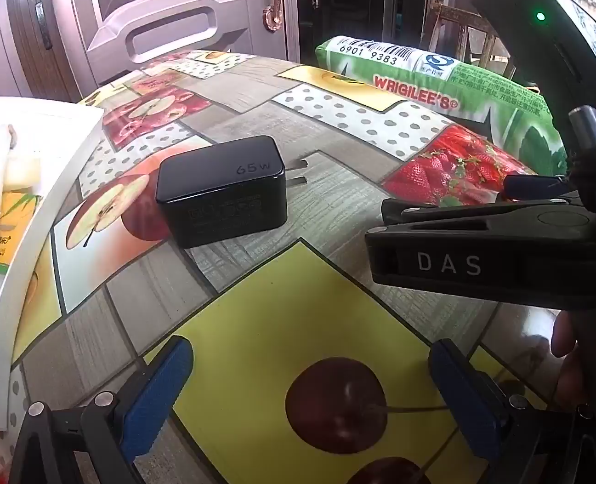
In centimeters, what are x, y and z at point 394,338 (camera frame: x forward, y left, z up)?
(11.2, -4.1, -4.1)

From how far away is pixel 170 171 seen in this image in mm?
137

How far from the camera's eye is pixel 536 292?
5.2 centimetres

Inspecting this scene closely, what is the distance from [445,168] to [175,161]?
184mm

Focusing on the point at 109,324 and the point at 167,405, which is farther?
the point at 109,324

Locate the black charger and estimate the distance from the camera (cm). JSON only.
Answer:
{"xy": [221, 191], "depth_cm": 12.8}

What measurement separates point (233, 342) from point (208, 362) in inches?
0.56

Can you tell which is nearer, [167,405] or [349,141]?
[167,405]

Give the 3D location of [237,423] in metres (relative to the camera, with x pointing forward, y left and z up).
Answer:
(0.092, 0.025, -0.070)

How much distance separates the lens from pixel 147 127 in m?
0.263

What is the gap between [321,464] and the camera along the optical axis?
8.0 cm

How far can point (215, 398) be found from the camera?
0.098 metres

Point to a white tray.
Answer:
[39,221]

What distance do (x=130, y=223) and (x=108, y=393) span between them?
0.129m

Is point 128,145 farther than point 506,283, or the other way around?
point 128,145

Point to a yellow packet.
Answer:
[2, 240]

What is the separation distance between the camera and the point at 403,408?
0.091 m

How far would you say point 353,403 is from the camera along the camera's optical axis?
95mm

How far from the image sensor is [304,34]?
1.898m

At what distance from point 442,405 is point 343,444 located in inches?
1.70
